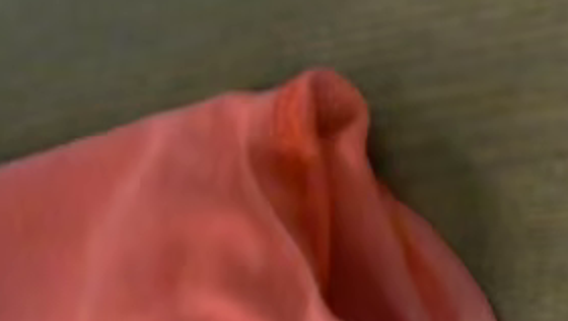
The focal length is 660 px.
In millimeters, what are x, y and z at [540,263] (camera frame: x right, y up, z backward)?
(59, -23, -144)

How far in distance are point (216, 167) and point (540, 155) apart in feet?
0.268

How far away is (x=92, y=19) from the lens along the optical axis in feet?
0.720

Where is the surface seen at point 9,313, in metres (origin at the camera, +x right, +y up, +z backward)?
(-0.078, -0.045, -0.201)

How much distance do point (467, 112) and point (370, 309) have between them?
0.054 meters

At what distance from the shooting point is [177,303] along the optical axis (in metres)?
0.175

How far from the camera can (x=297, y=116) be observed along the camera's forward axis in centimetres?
16.6

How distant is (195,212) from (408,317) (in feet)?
0.204

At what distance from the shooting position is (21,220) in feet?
0.674

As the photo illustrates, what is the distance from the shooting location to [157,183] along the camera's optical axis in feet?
0.601

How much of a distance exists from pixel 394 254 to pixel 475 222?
0.021m

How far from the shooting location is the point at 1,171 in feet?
0.710

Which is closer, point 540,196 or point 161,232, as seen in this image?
point 540,196

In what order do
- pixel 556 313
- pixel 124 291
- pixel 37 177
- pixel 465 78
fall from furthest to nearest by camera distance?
1. pixel 37 177
2. pixel 124 291
3. pixel 465 78
4. pixel 556 313

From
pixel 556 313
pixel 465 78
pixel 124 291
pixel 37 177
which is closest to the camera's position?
pixel 556 313

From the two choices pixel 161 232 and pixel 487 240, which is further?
pixel 161 232

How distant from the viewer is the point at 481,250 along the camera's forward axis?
0.150 meters

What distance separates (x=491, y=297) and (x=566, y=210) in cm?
2.7

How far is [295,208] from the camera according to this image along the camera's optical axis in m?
0.164

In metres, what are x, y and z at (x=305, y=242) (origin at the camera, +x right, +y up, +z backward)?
(0.006, -0.020, -0.160)

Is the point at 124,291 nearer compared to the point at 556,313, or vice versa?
the point at 556,313

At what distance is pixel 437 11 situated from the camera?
16.9cm
